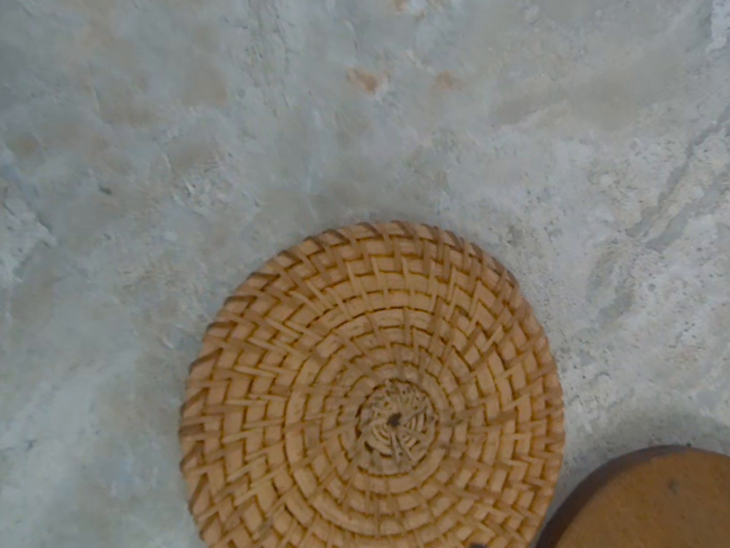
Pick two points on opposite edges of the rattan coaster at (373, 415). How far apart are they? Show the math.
Actual size ≈ 10.3 cm
Edges: (189, 493), (555, 367)
Size in pixels = √((555 − 189)² + (493 − 367)²) = 387 px
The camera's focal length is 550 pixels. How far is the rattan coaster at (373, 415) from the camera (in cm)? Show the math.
Distance from the camera = focal length × actual size / size in pixels = 550 × 10.3 / 387 = 14.6 cm
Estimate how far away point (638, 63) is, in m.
0.19
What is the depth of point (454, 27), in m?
0.17
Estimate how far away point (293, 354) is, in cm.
14.6
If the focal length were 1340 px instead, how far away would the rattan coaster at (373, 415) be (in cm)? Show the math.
Distance from the camera = focal length × actual size / size in pixels = 1340 × 10.3 / 387 = 35.7 cm
